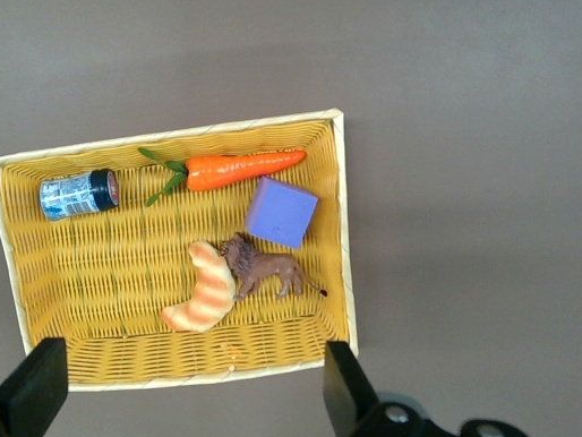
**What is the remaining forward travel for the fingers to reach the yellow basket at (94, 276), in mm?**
About 385 mm, forward only.

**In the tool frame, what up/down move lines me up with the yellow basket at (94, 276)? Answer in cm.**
You'd move 9.4 cm down.

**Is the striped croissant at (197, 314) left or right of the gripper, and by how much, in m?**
Approximately 0.024 m to the left.

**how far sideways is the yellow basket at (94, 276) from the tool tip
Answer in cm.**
Roughly 15.7 cm to the left.

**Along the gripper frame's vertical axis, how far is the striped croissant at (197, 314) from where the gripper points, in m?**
You'd move 0.129 m down.

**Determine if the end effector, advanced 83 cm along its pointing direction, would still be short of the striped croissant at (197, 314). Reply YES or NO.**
NO

